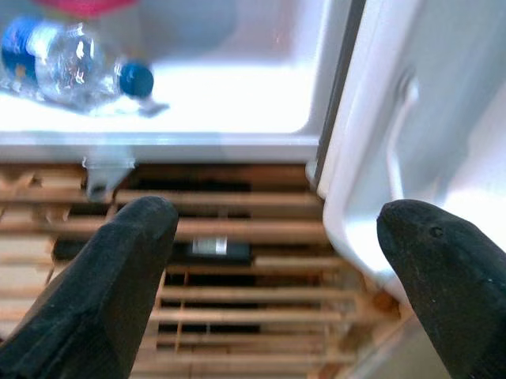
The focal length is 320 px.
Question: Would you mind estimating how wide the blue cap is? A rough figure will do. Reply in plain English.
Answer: The width of the blue cap is 3 centimetres.

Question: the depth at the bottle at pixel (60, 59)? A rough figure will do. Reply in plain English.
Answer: The bottle at pixel (60, 59) appears at a camera distance of 26 centimetres.

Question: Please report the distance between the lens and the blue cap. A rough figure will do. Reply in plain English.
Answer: From the viewpoint of this photo, the blue cap is 26 centimetres away.

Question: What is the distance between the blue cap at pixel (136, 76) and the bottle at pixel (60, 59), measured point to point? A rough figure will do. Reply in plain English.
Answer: The direct distance between the blue cap at pixel (136, 76) and the bottle at pixel (60, 59) works out to 6 centimetres.

